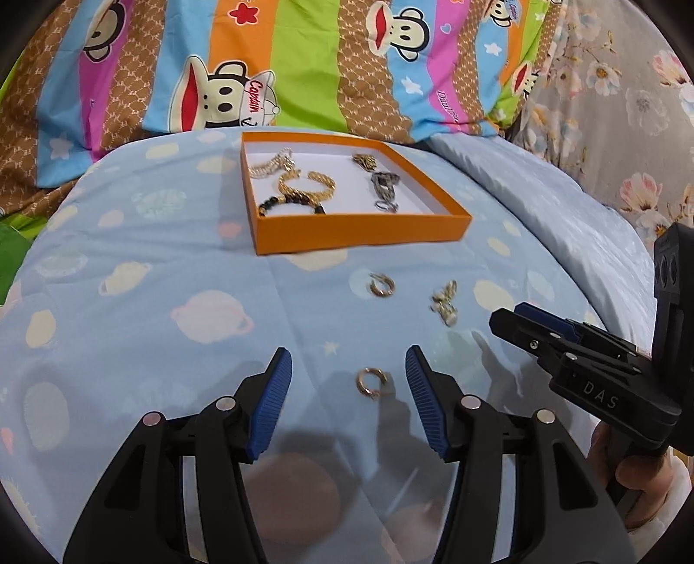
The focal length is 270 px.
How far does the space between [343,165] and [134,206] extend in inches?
10.10

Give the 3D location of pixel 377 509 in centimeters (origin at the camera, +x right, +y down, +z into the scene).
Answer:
(1.4, 10.8, 9.2)

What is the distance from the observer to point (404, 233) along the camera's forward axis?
222 millimetres

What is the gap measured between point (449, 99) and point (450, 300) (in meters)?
0.70

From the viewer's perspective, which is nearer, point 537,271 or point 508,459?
point 508,459

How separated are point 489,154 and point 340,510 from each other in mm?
677

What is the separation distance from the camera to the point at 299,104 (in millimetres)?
430

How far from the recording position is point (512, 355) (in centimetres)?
17.3

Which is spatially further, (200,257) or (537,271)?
(537,271)

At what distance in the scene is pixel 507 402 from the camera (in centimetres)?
14.5

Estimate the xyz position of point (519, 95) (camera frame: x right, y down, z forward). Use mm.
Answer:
(705, -759, 713)

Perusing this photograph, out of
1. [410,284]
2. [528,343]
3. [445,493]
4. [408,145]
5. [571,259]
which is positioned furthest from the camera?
[408,145]

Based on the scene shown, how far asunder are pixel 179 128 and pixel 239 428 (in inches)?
20.01

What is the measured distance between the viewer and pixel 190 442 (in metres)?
0.06

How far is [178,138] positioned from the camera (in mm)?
307

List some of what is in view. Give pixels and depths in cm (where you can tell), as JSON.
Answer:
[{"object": "light blue bedspread", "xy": [152, 303], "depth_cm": 13.6}, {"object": "dark beaded bracelet", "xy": [290, 204]}, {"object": "small gold ring", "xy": [370, 381]}]

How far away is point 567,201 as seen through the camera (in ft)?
1.75

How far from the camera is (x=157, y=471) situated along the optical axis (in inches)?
1.63
